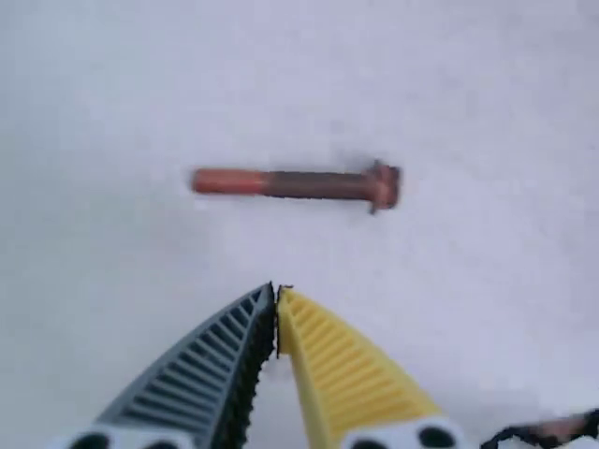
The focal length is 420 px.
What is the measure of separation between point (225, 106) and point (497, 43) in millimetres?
99

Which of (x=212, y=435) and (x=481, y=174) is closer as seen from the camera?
(x=212, y=435)

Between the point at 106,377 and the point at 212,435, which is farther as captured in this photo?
the point at 106,377

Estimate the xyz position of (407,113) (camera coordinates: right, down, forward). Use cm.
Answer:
(4.0, -4.1, 15.8)

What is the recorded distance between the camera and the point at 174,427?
3.16 inches

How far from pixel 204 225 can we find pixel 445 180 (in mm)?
99

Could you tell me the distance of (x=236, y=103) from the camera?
154 mm

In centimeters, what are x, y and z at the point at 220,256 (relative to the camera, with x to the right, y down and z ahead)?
(-3.4, 1.4, 18.1)

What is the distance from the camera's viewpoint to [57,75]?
149 millimetres

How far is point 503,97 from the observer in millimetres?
157

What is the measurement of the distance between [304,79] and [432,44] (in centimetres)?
4.6

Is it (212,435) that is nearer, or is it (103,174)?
(212,435)

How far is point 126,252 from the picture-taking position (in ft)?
0.588

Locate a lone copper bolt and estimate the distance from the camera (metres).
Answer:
[295, 182], 0.165 metres

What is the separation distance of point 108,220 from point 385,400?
133mm

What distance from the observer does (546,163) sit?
16.9 centimetres

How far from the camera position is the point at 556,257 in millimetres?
186

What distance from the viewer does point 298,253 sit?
0.182 metres
